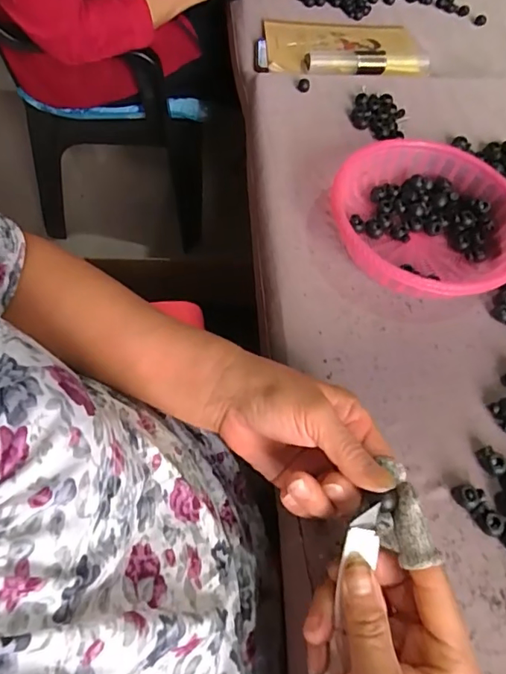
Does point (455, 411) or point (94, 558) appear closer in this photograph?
point (94, 558)

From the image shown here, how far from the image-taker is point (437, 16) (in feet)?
2.278

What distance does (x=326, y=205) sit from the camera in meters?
0.475

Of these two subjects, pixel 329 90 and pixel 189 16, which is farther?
pixel 189 16

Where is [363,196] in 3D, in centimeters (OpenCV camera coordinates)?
(11.0, -14.3, 47.4)

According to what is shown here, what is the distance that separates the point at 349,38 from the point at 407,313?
451 mm

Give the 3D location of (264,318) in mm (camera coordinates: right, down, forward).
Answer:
(11, -20, 438)

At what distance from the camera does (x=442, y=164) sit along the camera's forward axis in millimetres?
467

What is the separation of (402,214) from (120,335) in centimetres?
29.1

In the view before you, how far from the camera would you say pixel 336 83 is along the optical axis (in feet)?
1.849

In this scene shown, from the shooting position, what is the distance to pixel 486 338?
422 mm

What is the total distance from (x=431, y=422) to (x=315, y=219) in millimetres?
207

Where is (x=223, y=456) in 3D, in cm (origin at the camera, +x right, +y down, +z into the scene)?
(-2.5, 9.3, 42.5)

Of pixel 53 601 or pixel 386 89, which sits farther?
pixel 386 89

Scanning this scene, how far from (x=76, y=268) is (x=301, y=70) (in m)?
0.413

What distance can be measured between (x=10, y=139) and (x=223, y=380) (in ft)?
4.309

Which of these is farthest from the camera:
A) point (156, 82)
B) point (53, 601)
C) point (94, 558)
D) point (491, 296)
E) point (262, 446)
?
point (156, 82)

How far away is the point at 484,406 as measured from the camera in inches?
15.62

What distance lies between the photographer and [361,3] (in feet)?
2.256

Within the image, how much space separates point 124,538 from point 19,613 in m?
0.057

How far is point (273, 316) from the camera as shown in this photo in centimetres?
43.0

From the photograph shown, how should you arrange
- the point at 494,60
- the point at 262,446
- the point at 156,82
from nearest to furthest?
the point at 262,446 < the point at 494,60 < the point at 156,82

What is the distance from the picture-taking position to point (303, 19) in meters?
0.663
